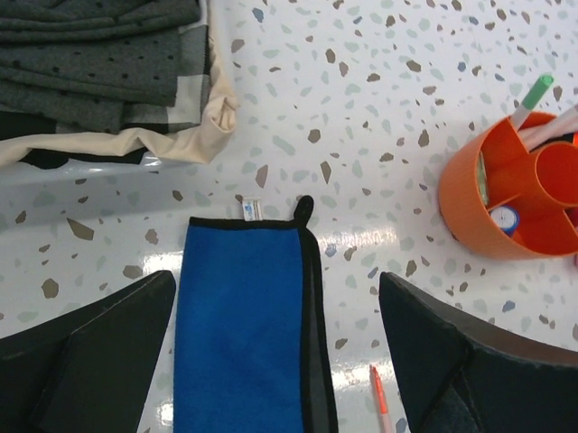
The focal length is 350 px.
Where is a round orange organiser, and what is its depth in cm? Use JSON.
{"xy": [536, 182], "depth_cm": 31.6}
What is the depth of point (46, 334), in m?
0.08
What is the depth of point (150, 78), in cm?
25.4
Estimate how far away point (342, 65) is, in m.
0.44
